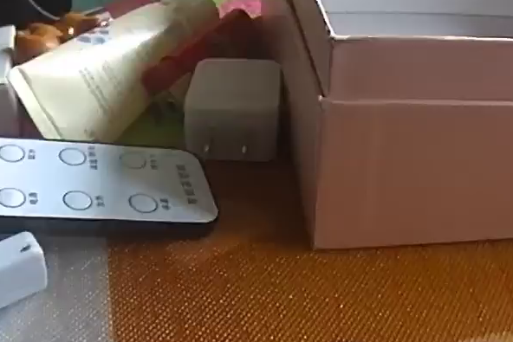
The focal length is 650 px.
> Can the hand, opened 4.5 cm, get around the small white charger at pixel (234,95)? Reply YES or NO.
YES
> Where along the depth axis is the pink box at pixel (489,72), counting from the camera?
16.2 cm
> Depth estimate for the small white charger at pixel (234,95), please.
23.1 cm
